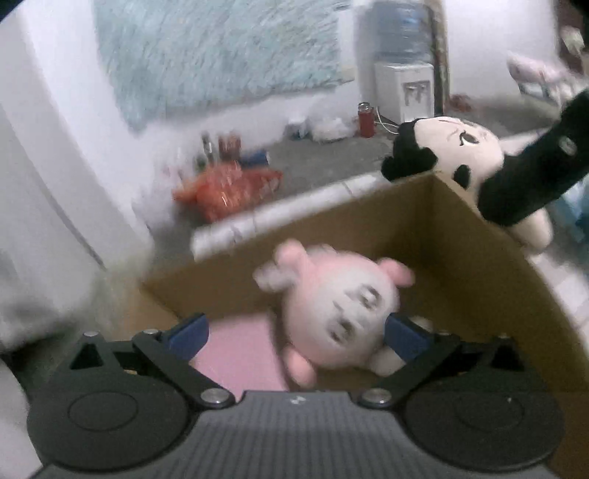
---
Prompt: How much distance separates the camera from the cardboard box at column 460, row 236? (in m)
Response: 0.19

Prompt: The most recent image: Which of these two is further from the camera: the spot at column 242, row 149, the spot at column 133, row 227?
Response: spot at column 242, row 149

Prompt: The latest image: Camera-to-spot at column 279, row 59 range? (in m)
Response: 1.27

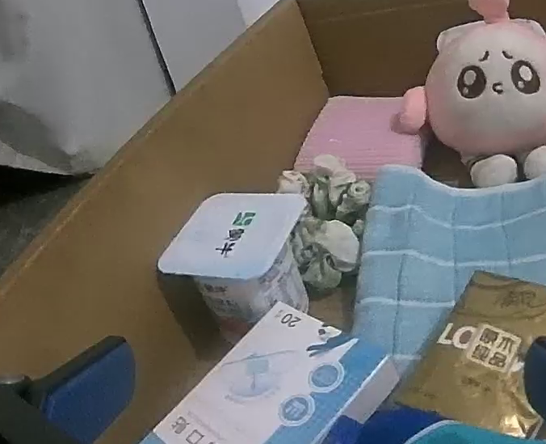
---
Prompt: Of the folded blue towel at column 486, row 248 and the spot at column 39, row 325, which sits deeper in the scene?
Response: folded blue towel at column 486, row 248

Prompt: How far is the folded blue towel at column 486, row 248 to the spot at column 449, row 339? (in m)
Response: 0.08

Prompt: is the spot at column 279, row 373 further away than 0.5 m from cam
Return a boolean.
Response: false

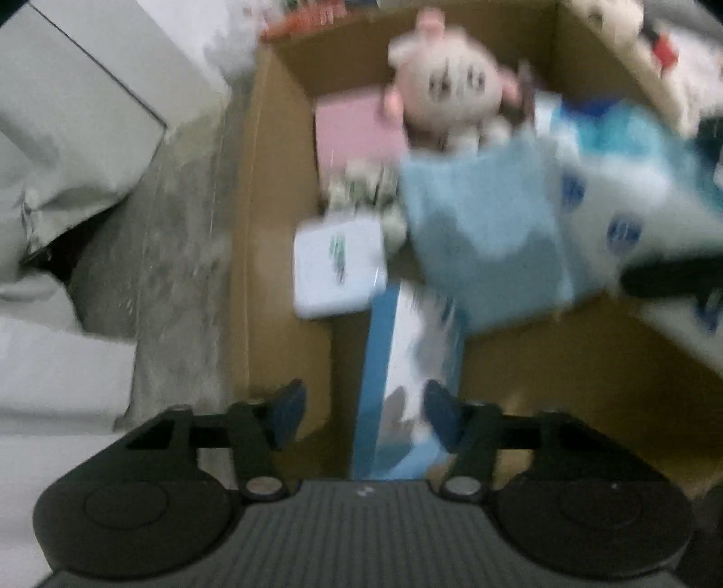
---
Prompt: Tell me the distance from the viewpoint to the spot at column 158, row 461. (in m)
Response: 0.06

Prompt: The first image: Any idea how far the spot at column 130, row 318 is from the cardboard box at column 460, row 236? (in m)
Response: 0.27

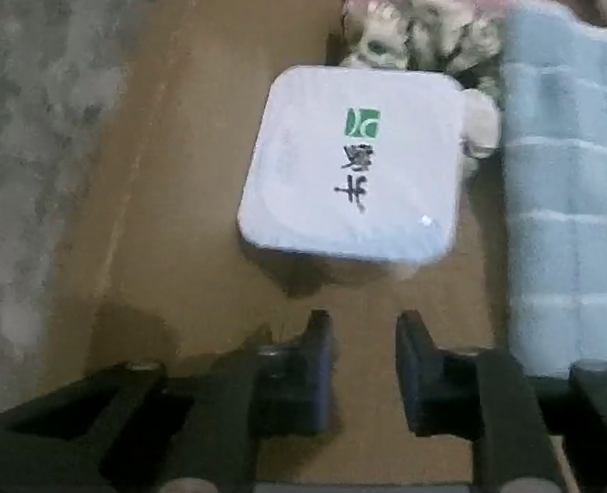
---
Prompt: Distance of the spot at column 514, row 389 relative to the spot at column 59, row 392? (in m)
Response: 0.07

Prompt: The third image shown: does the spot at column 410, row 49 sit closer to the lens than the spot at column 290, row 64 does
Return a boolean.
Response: true

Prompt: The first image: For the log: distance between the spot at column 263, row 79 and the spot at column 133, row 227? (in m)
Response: 1.06

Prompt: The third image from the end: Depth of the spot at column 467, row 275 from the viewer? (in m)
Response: 0.26

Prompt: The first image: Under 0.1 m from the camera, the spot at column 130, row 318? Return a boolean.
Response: false

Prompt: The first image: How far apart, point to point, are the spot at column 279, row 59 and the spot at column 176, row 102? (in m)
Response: 0.62

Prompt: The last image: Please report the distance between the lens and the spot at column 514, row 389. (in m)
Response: 0.08

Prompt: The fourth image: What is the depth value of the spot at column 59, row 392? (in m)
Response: 0.09

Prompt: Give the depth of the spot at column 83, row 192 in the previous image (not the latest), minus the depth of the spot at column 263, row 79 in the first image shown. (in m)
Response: -0.45

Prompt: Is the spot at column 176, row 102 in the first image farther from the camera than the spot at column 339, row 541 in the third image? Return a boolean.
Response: true

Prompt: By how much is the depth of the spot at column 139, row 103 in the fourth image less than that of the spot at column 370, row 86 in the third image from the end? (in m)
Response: 0.30

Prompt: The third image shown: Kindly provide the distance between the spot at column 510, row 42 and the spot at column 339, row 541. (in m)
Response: 0.35

